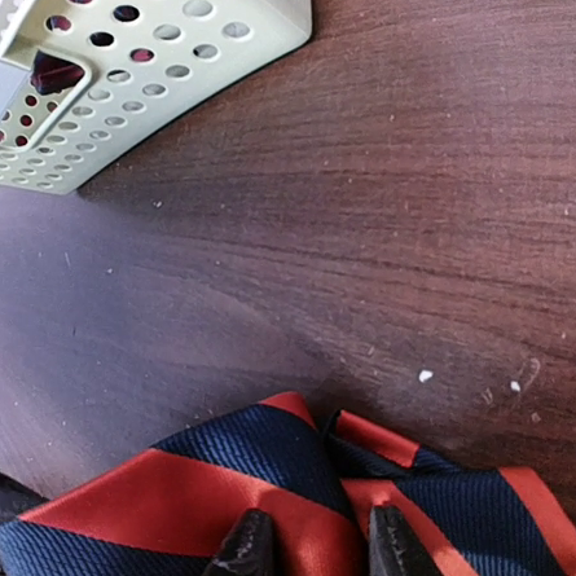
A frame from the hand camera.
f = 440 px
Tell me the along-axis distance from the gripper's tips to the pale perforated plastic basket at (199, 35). Close to 76 millimeters.
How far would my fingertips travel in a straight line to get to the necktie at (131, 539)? My estimate: 43 millimeters.
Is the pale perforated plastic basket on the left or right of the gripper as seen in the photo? Left for the pale perforated plastic basket.
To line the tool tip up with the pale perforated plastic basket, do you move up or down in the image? I'd say up.
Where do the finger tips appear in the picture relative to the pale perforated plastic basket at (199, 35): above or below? The finger tips appear below the pale perforated plastic basket at (199, 35) in the picture.
